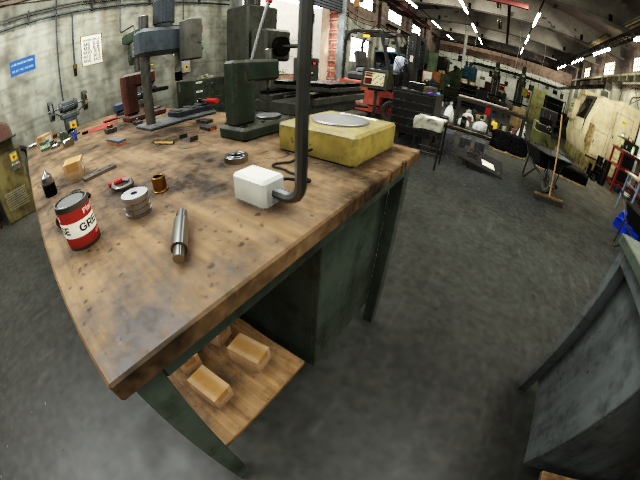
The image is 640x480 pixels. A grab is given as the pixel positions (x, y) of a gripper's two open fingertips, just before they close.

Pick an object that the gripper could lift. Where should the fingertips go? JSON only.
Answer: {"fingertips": [[169, 239], [195, 234]]}

